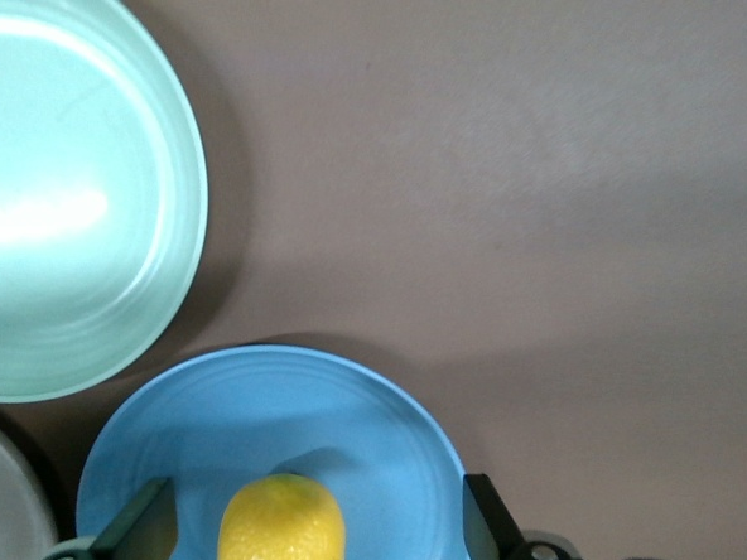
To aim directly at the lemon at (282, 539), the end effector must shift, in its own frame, down.
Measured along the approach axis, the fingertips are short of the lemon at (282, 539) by 34 mm.
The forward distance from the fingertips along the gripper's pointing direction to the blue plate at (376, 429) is 72 mm.
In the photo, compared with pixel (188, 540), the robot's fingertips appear higher.
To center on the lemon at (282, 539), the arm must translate left.
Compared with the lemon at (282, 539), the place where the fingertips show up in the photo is higher.
